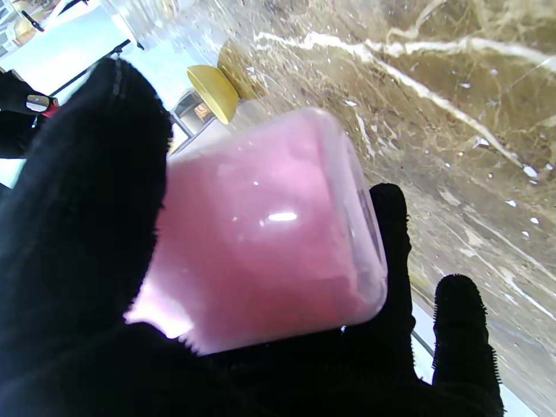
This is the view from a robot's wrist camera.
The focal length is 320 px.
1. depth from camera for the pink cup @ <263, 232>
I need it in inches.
3.4 inches
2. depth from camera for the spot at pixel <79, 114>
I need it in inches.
2.5 inches
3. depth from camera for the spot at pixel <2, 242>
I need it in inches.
2.1 inches
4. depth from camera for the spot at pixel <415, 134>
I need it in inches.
7.1 inches
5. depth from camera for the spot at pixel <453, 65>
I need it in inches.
5.0 inches
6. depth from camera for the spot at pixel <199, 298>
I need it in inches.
3.6 inches
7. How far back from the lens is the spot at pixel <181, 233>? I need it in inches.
3.5 inches
